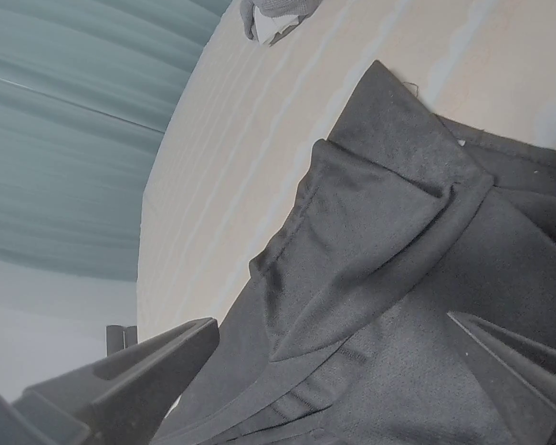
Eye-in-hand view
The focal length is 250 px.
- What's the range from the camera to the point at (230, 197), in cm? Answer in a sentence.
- The point at (230, 197) sits 34.2 cm from the camera.
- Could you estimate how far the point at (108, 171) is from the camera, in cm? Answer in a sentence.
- In camera coordinates, the point at (108, 171) has a depth of 163.1 cm.
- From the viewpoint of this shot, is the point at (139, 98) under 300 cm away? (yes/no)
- Yes
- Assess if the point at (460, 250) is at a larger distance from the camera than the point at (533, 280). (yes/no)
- Yes
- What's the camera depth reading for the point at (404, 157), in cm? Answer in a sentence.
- The camera sees the point at (404, 157) at a depth of 13.5 cm.
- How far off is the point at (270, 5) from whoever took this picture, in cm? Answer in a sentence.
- From where the picture was taken, the point at (270, 5) is about 25.7 cm away.
